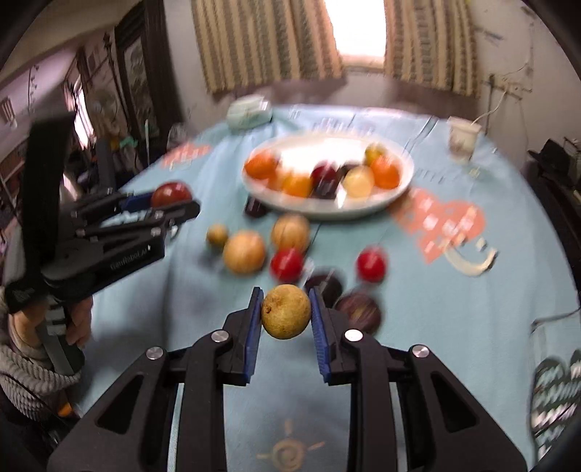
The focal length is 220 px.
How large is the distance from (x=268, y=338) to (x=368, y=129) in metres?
0.511

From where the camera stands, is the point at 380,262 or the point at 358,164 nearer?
the point at 380,262

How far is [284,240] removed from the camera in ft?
0.697

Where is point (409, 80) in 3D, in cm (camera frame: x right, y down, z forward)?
(54.5, -70.3, 70.4)

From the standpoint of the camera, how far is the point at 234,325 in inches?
3.33

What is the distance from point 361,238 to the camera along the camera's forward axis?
236 mm

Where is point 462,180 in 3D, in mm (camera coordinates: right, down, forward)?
(296, -95, 284)

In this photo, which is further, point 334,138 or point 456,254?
point 334,138

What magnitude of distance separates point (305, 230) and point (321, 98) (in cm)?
112.6

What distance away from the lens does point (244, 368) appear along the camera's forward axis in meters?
0.062

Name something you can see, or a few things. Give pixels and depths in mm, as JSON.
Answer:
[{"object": "small yellow-brown fruit", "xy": [286, 317], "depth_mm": 99}, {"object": "tan round fruit", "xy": [244, 251], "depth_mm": 211}]

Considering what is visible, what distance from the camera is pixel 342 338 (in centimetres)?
7.3

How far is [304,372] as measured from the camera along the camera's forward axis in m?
0.146

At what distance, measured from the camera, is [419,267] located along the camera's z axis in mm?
197

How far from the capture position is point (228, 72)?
1.001 meters

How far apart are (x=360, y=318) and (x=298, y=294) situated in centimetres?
7.5

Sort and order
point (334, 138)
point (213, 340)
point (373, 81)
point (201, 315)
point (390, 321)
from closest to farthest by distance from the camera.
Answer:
point (213, 340) → point (390, 321) → point (201, 315) → point (334, 138) → point (373, 81)

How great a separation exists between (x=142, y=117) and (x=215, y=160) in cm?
159.7
